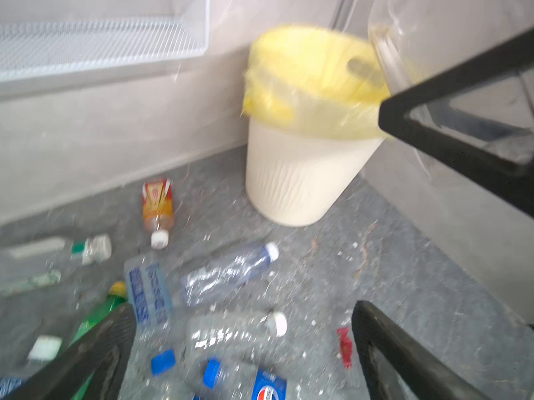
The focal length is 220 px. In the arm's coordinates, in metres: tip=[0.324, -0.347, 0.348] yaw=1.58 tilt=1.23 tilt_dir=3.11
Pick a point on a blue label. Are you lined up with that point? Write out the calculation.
Blue label: pixel (270, 386)
Where the gripper would land if lowered vertically: (222, 386)
Gap right in the picture ≈ 0.062 m
Gap up in the picture ≈ -0.003 m
Picture right, in the arm's axes = (cos(yaw), sin(yaw)) = (cos(1.58), sin(1.58)) = (-0.009, 1.000)
Picture up, in the arm's axes = (-sin(yaw), cos(yaw)) = (-1.000, -0.009)
Move = gap right × picture right + gap up × picture up = 0.062 × (-0.009, 1.000) + (-0.003) × (-1.000, -0.009) = (0.002, 0.062) m
Target = tip + move = (0.324, -0.347) + (0.002, 0.062) = (0.326, -0.285) m
Distance to move = √(0.002² + 0.062²) = 0.062 m
Lined up (within 0.02 m)? 0.062 ≥ 0.02, so no
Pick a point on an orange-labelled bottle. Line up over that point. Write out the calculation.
Orange-labelled bottle: pixel (157, 189)
Where the gripper would land if lowered vertically: (222, 386)
Gap right in the picture ≈ -0.152 m
Gap up in the picture ≈ 0.291 m
Picture right, in the arm's axes = (cos(yaw), sin(yaw)) = (cos(1.58), sin(1.58)) = (-0.009, 1.000)
Picture up, in the arm's axes = (-sin(yaw), cos(yaw)) = (-1.000, -0.009)
Move = gap right × picture right + gap up × picture up = -0.152 × (-0.009, 1.000) + 0.291 × (-1.000, -0.009) = (-0.290, -0.155) m
Target = tip + move = (0.324, -0.347) + (-0.290, -0.155) = (0.034, -0.502) m
Distance to move = √((-0.290)² + (-0.155)²) = 0.329 m
Already lined up (within 0.02 m)? 0.329 ≥ 0.02, so no
